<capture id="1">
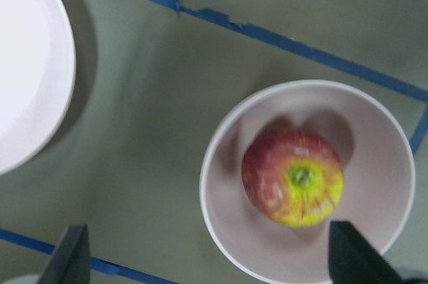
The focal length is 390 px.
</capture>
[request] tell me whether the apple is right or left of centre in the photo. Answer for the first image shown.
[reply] Right.
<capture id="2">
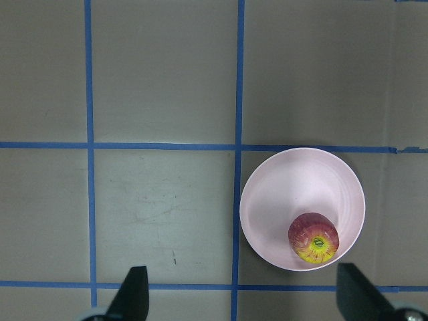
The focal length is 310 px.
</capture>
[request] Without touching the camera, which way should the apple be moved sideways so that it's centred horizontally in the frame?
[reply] Left.
